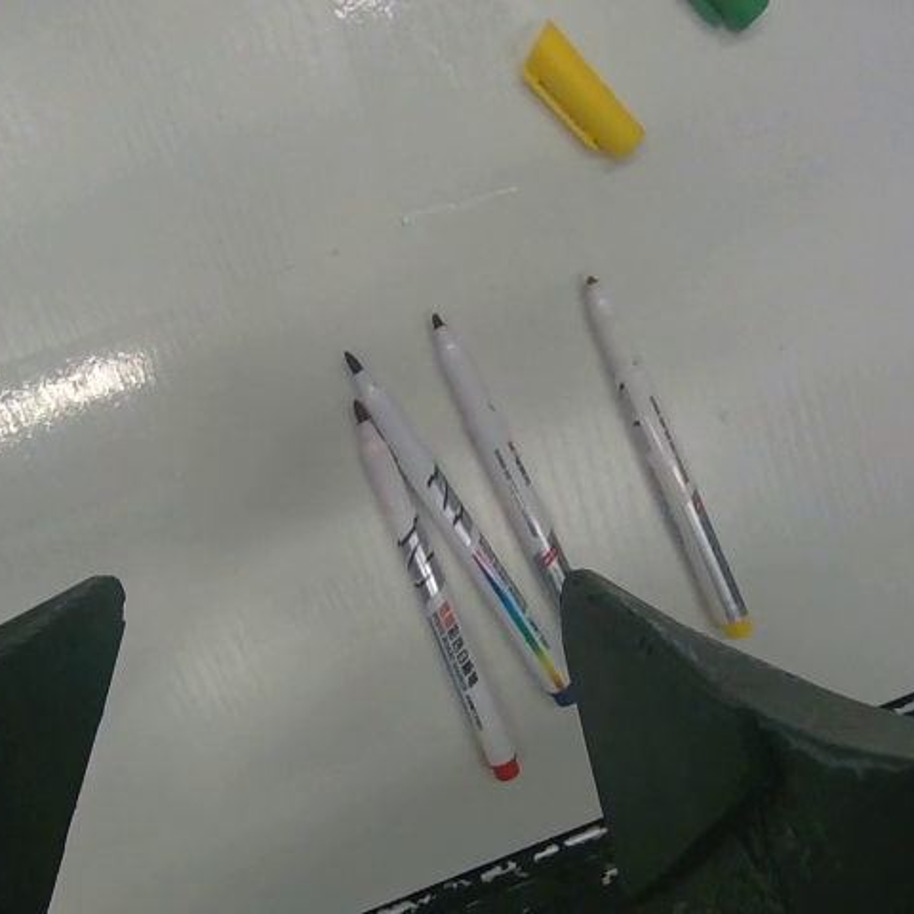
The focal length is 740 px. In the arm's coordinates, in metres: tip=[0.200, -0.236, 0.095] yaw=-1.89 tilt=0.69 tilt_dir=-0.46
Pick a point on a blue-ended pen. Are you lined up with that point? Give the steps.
Blue-ended pen: at (456, 539)
Where the gripper would land if lowered straight down: (319, 504)
Gap right in the image ≈ 0.043 m
Gap up in the image ≈ -0.011 m
Image right, in the arm's axes = (cos(yaw), sin(yaw)) = (cos(-1.89), sin(-1.89)) = (-0.314, -0.949)
Image up, in the arm's axes = (-sin(yaw), cos(yaw)) = (0.949, -0.314)
Move = gap right * image right + gap up * image up = 0.043 * (-0.314, -0.949) + (-0.011) * (0.949, -0.314) = (-0.024, -0.037) m
Target = tip + move = (0.200, -0.236) + (-0.024, -0.037) = (0.176, -0.273) m
Distance to move = sqrt((-0.024)^2 + (-0.037)^2) = 0.044 m
Lined up (within 0.02 m)? 0.044 >= 0.02, so no
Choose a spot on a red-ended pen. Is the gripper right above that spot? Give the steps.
Red-ended pen: at (429, 593)
Where the gripper would land if lowered straight down: (319, 504)
Gap right in the image ≈ 0.035 m
Gap up in the image ≈ -0.029 m
Image right, in the arm's axes = (cos(yaw), sin(yaw)) = (cos(-1.89), sin(-1.89)) = (-0.314, -0.949)
Image up, in the arm's axes = (-sin(yaw), cos(yaw)) = (0.949, -0.314)
Move = gap right * image right + gap up * image up = 0.035 * (-0.314, -0.949) + (-0.029) * (0.949, -0.314) = (-0.039, -0.024) m
Target = tip + move = (0.200, -0.236) + (-0.039, -0.024) = (0.161, -0.260) m
Distance to move = sqrt((-0.039)^2 + (-0.024)^2) = 0.046 m
Lined up (within 0.02 m)? 0.046 >= 0.02, so no
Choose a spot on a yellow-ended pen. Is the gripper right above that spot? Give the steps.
Yellow-ended pen: at (667, 457)
Where the gripper would land if lowered straight down: (319, 504)
Gap right in the image ≈ 0.109 m
Gap up in the image ≈ 0.015 m
Image right, in the arm's axes = (cos(yaw), sin(yaw)) = (cos(-1.89), sin(-1.89)) = (-0.314, -0.949)
Image up, in the arm's axes = (-sin(yaw), cos(yaw)) = (0.949, -0.314)
Move = gap right * image right + gap up * image up = 0.109 * (-0.314, -0.949) + 0.015 * (0.949, -0.314) = (-0.020, -0.108) m
Target = tip + move = (0.200, -0.236) + (-0.020, -0.108) = (0.180, -0.344) m
Distance to move = sqrt((-0.020)^2 + (-0.108)^2) = 0.110 m
Lined up (within 0.02 m)? 0.110 >= 0.02, so no
